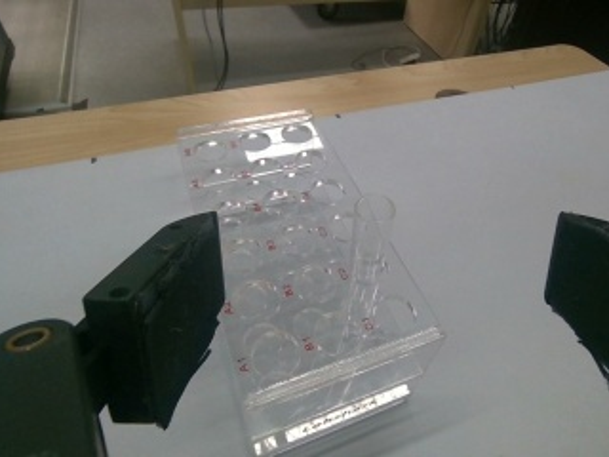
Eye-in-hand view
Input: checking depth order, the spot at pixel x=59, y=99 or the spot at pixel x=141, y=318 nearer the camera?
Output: the spot at pixel x=141, y=318
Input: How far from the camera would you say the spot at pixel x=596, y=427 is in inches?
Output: approx. 7.7 inches
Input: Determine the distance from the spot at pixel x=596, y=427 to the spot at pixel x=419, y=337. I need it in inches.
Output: approx. 5.0 inches
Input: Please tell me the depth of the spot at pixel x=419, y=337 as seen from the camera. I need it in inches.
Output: approx. 6.1 inches
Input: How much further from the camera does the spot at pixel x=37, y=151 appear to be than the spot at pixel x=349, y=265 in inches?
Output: approx. 7.3 inches
